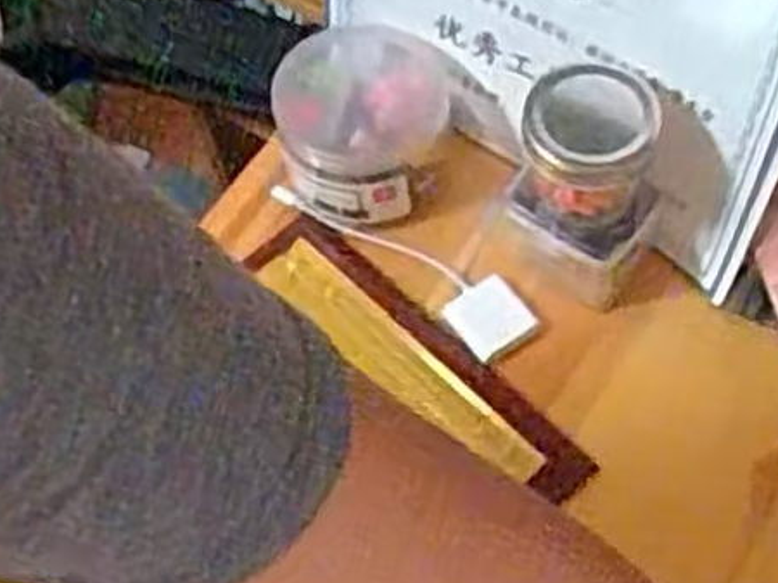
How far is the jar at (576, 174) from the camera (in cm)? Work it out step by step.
Edges: (585, 61), (586, 260)
Physical size ≈ 10.6 cm
Apparent size = √((586 − 585)² + (260 − 61)²) = 199 px
Focal length ≈ 1240 px
Depth = focal length × physical size / apparent size = 1240 × 10.6 / 199 = 66.1 cm
